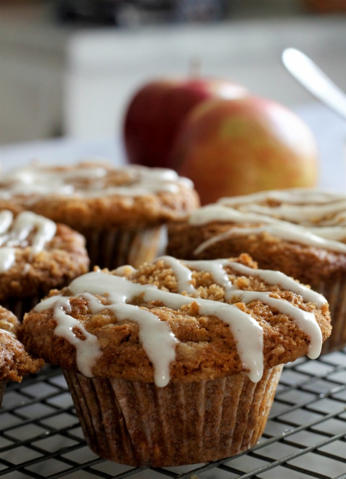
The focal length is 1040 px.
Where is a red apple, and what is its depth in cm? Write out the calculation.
Pixel: (245, 148)
Edge pixels: (174, 148), (315, 149)
Apparent size = sqrt((315 - 174)^2 + (149 - 148)^2) = 141 px
True size ≈ 6.8 cm
Depth = focal length * true size / apparent size = 1040 * 6.8 / 141 = 50.2 cm
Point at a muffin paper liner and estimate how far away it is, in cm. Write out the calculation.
Pixel: (173, 418)
Edge pixels: (81, 420), (268, 412)
Apparent size = sqrt((268 - 81)^2 + (420 - 412)^2) = 187 px
True size ≈ 5.7 cm
Depth = focal length * true size / apparent size = 1040 * 5.7 / 187 = 31.7 cm
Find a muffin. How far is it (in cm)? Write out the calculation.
Pixel: (177, 355)
Edge pixels: (33, 352), (327, 333)
Apparent size = sqrt((327 - 33)^2 + (352 - 333)^2) = 295 px
True size ≈ 8.8 cm
Depth = focal length * true size / apparent size = 1040 * 8.8 / 295 = 31.0 cm
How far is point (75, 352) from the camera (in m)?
0.302
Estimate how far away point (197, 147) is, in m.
0.510
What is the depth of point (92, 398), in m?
0.318
